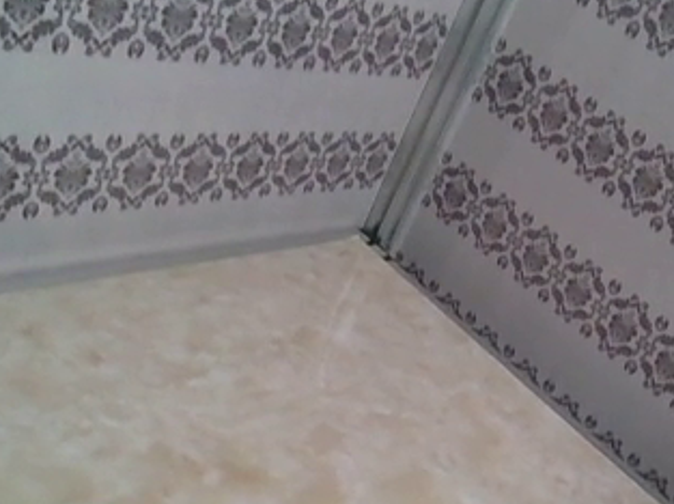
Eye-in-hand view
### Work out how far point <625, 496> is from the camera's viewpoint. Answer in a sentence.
Point <625, 496> has a depth from the camera of 70.9 cm.

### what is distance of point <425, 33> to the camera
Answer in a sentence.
From where the picture was taken, point <425, 33> is about 87.4 cm away.

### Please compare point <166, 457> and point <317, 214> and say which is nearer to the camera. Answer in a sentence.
In the depth comparison of point <166, 457> and point <317, 214>, the closer one is point <166, 457>.

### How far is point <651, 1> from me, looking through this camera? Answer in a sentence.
The camera is separated from point <651, 1> by 77.4 cm.

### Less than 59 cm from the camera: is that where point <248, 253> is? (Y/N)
N

